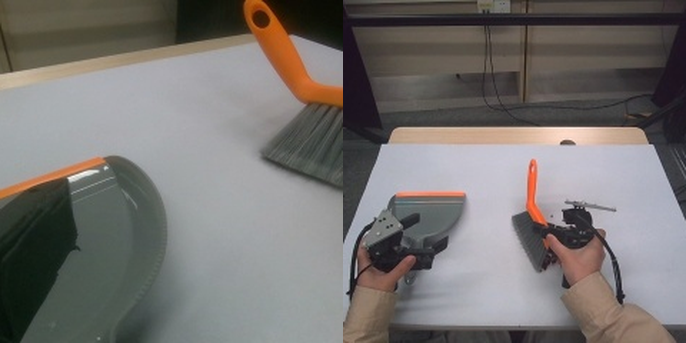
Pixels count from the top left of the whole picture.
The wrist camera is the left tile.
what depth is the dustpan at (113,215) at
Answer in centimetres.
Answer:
21.9 cm
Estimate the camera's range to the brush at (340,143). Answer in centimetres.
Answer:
25.3 cm
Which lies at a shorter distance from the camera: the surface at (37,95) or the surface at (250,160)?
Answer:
the surface at (250,160)
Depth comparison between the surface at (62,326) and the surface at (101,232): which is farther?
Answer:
the surface at (101,232)
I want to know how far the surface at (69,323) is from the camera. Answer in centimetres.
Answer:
16.0 cm
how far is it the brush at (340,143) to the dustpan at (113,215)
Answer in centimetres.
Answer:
19.2 cm
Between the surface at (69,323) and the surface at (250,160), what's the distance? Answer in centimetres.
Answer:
19.5 cm
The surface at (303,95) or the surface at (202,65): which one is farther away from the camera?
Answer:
the surface at (202,65)
